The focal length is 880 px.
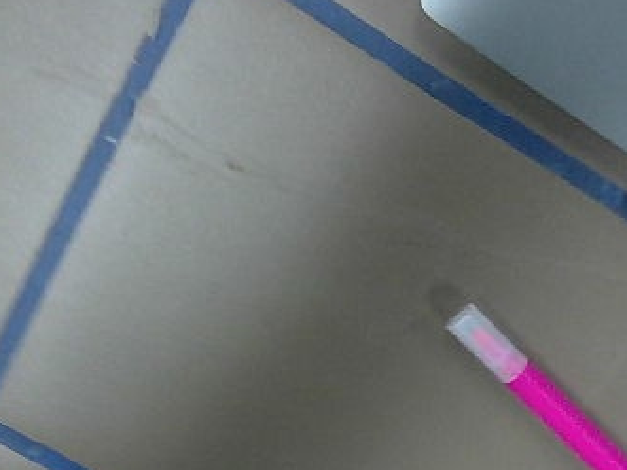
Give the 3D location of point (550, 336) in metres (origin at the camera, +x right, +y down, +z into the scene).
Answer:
(0.110, 0.047, 0.399)

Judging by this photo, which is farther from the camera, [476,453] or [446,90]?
[476,453]

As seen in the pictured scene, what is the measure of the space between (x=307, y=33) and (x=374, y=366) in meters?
0.154

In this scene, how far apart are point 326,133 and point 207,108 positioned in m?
0.053

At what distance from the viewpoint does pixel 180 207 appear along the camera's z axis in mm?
408

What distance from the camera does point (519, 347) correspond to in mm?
402

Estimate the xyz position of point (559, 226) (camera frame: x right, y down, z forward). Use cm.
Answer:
(11.1, -0.4, 38.8)

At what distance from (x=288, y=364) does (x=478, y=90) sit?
0.155 meters

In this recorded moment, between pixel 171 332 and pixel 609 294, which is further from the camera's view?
pixel 171 332

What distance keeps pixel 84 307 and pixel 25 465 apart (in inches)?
3.54

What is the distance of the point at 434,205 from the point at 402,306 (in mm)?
50

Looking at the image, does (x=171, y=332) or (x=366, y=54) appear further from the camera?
(x=171, y=332)

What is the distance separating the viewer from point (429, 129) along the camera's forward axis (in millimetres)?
386

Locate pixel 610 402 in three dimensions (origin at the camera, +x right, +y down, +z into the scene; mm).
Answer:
(141, 80, 401)

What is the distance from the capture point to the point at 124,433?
0.436 meters

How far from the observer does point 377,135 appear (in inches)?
15.34

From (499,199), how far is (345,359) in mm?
104

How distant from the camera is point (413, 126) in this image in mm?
387

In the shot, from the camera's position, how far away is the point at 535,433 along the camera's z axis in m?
0.410

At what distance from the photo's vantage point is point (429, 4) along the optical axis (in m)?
0.367

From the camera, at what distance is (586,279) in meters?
0.391
